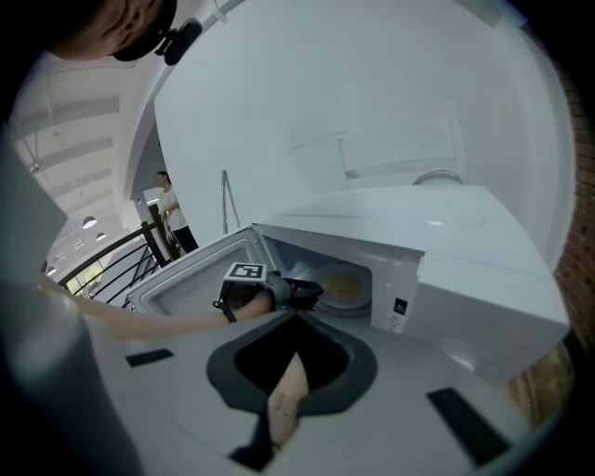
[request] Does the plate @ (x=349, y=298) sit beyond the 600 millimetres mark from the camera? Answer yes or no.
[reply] No.
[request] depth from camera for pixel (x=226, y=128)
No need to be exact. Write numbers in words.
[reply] Five hundred sixty-eight millimetres.
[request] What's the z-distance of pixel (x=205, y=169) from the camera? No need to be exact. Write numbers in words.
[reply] Seven hundred twenty-five millimetres.
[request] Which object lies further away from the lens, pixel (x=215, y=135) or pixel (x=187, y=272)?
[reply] Pixel (x=215, y=135).
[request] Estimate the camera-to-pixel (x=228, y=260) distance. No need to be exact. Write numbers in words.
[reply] Three hundred four millimetres.
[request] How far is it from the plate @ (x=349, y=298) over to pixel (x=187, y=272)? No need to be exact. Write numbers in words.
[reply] Three hundred sixty-six millimetres.
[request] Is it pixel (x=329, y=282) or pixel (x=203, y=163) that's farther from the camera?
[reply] Pixel (x=203, y=163).
